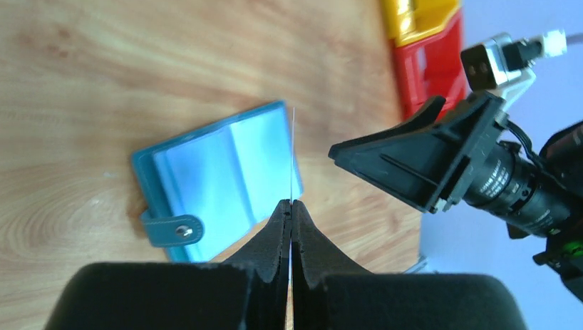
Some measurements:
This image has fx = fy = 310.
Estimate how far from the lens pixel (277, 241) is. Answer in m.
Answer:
0.093
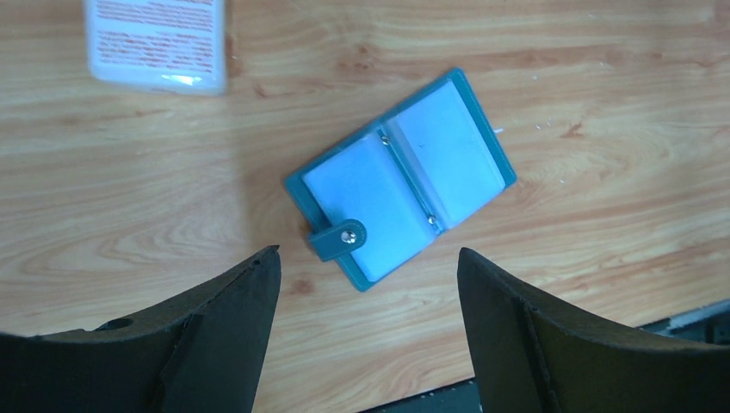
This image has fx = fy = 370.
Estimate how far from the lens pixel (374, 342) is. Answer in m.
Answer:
0.298
